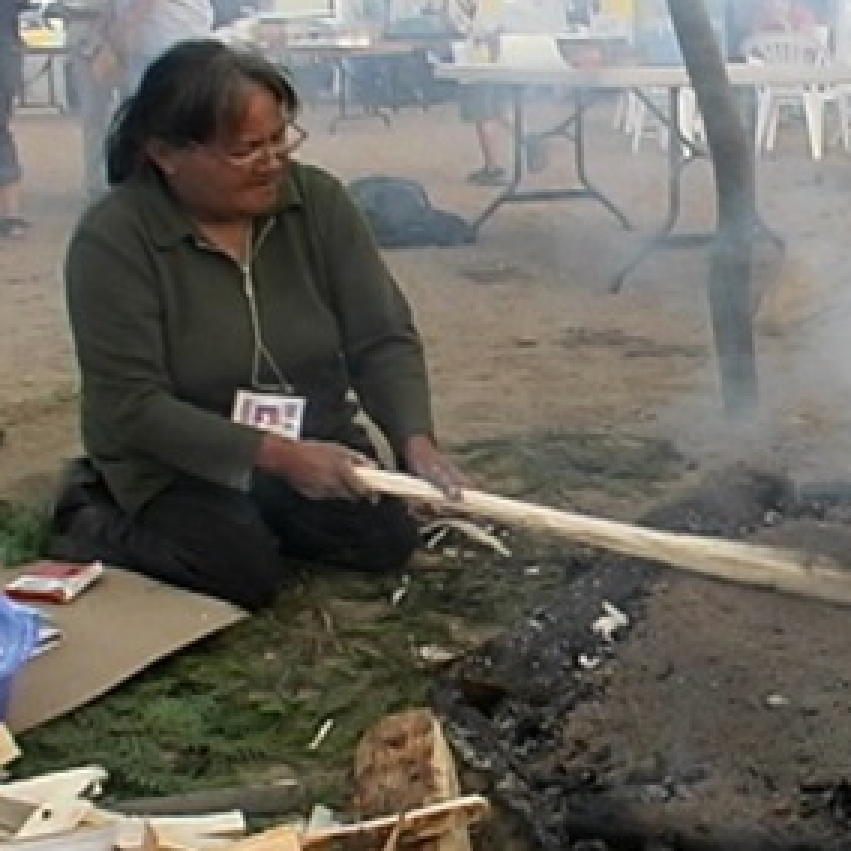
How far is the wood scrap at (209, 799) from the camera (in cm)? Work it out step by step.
Edge pixels: (116, 809), (305, 789)
Physical size ≈ 29.9 cm
Size in the image = sqrt((305 - 116)^2 + (809 - 789)^2) = 190 px
Focal length ≈ 1780 px
Depth = focal length * physical size / size in the image = 1780 * 29.9 / 190 = 280.1 cm
